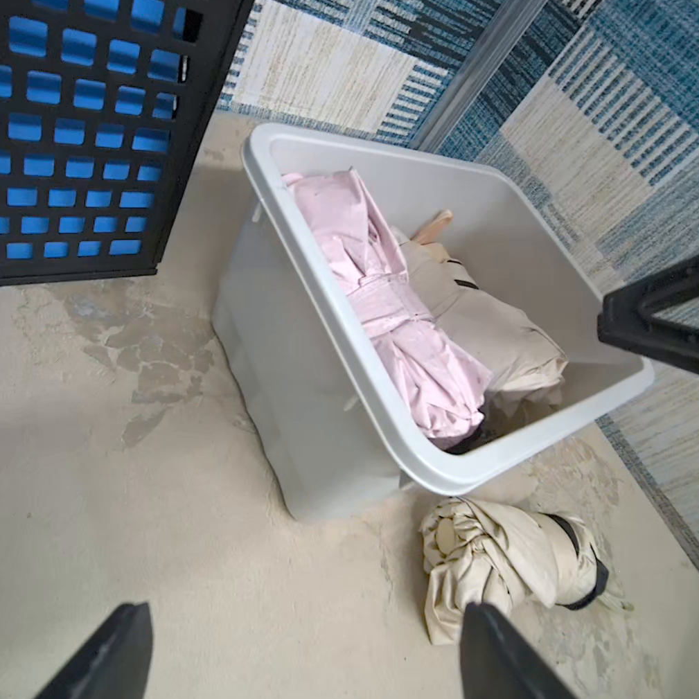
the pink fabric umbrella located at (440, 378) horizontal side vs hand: right
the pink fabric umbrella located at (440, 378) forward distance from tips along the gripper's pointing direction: 14 centimetres
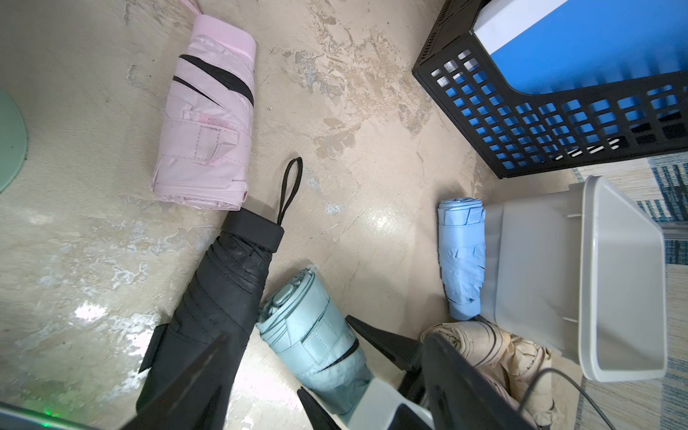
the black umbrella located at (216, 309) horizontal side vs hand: left
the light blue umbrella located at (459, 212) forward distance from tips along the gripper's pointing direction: 23 centimetres
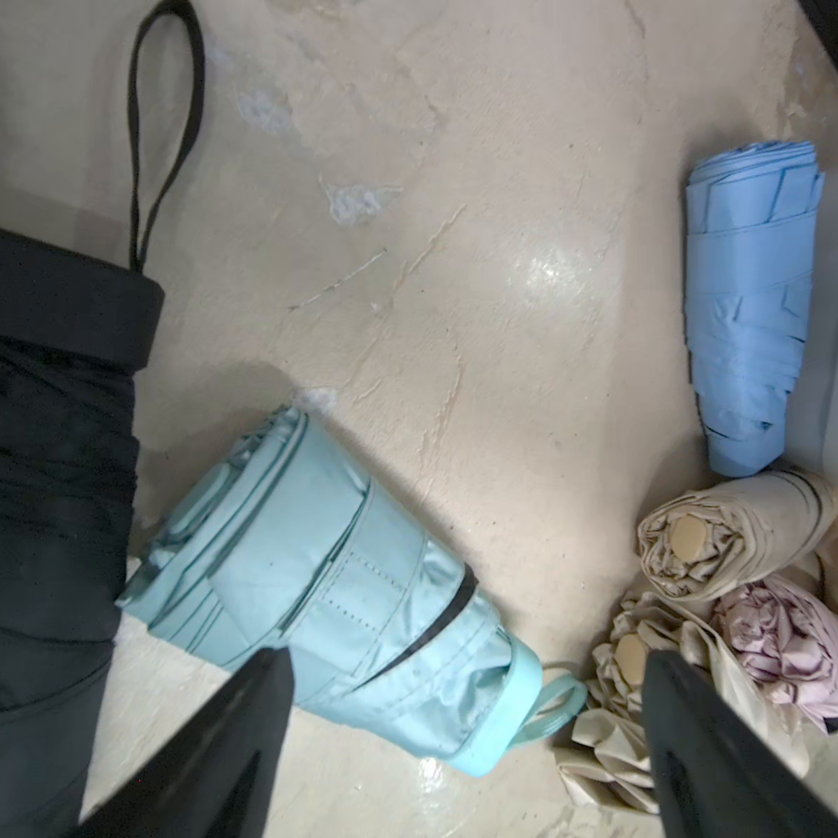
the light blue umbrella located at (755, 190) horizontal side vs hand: right
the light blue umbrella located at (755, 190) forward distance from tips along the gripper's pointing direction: 18 centimetres
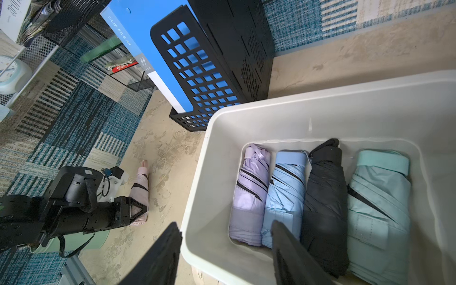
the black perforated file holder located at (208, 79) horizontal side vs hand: left
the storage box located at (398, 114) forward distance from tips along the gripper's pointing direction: 13 centimetres
